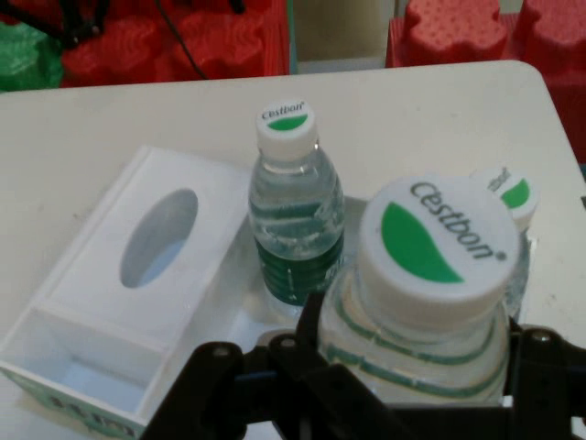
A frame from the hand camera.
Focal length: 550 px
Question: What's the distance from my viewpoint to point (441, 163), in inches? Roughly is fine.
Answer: 20

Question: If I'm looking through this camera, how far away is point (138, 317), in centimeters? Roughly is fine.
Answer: 35

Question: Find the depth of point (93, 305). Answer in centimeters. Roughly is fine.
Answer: 36

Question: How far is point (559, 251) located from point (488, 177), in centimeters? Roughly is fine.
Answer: 24

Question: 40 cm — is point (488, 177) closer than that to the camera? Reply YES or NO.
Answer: YES.

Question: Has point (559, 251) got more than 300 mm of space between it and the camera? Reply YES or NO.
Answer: YES.

